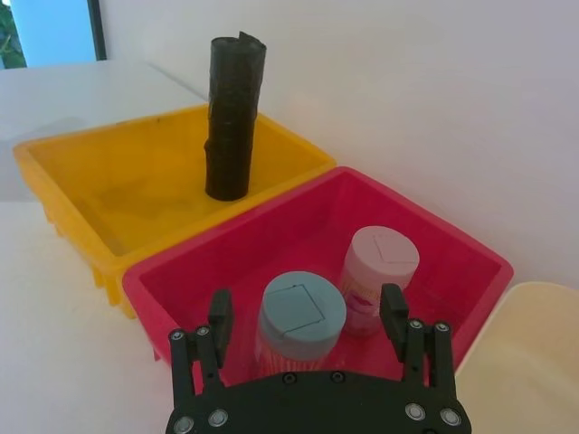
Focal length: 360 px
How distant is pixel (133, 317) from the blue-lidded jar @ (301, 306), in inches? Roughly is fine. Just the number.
6
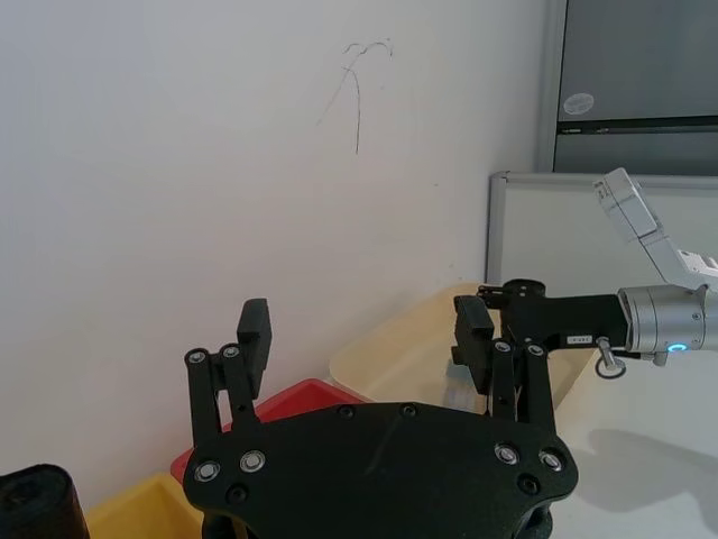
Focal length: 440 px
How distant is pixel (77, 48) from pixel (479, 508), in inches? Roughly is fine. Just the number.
16
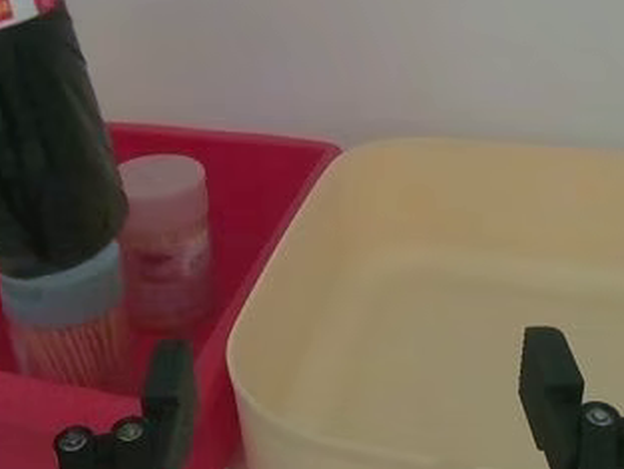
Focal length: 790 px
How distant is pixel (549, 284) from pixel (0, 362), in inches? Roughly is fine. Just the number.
11
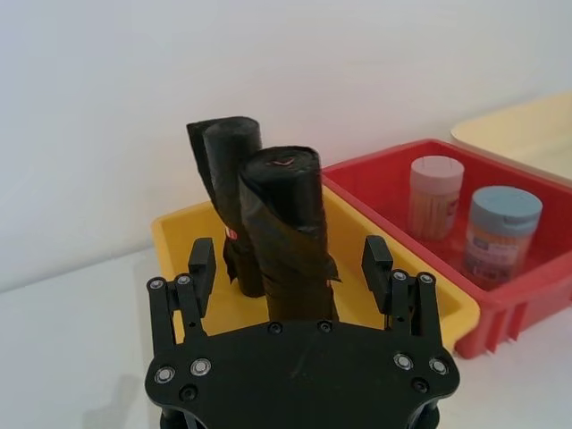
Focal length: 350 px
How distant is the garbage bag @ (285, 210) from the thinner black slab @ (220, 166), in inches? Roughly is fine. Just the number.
4
